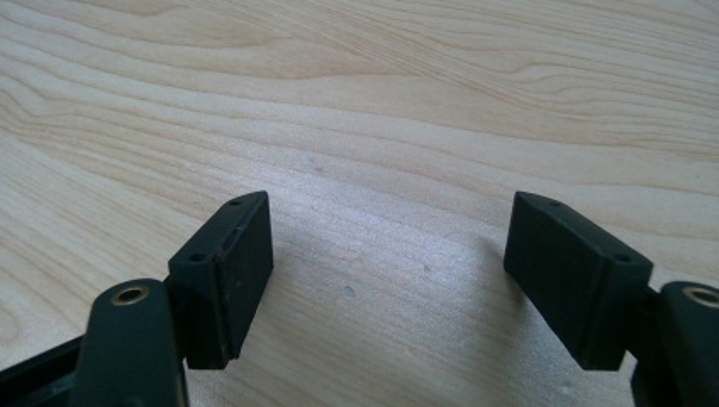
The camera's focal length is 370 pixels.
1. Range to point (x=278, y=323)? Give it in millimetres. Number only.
96
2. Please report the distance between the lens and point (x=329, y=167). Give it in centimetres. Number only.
12.0
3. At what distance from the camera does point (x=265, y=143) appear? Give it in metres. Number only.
0.125
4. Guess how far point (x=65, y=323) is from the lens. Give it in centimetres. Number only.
9.7
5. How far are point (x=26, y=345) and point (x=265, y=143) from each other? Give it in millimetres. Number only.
84
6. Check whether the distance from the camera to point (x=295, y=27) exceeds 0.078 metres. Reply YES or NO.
YES
